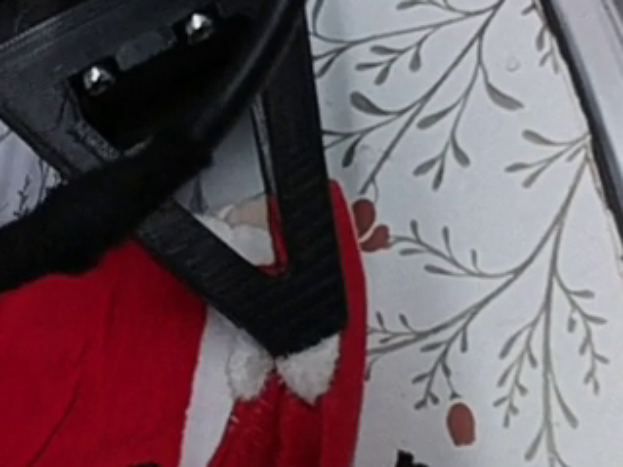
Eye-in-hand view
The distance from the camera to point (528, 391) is 0.121 m.
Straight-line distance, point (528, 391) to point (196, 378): 0.067 m.
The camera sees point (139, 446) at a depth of 0.130 m.
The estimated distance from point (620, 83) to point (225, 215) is 0.099 m.
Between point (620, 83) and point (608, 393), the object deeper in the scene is point (620, 83).
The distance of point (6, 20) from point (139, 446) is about 0.088 m.
